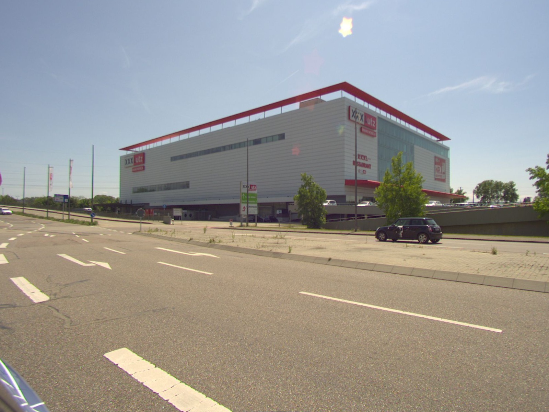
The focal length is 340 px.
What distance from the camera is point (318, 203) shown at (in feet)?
136

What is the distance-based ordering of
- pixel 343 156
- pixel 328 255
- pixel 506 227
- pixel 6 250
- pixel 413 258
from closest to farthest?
1. pixel 413 258
2. pixel 328 255
3. pixel 6 250
4. pixel 506 227
5. pixel 343 156

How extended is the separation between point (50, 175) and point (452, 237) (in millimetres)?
80804

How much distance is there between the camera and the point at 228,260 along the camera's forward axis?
10820 millimetres

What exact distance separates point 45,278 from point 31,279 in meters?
0.26

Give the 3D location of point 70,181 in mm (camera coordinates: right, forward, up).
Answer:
(-37310, 63410, 4304)

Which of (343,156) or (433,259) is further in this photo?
(343,156)

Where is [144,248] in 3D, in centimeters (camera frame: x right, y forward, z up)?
(-559, 1488, -178)

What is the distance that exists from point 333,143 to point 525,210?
5110 centimetres

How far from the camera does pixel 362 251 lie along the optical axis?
38.0 feet

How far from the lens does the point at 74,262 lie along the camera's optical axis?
34.3 ft

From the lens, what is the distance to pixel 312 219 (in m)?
40.9

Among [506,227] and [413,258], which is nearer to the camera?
[413,258]

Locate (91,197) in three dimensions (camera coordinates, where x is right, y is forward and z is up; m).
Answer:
(-26.82, 50.83, 1.18)

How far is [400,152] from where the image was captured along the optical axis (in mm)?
33967

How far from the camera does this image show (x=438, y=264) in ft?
27.2

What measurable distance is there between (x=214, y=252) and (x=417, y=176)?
25.4 m

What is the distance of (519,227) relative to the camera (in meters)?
29.7

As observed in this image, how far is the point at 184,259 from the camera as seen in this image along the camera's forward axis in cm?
1104

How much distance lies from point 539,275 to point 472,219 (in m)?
28.1

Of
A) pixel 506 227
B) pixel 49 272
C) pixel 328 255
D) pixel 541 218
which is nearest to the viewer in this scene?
pixel 49 272

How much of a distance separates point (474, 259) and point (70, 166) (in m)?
69.4
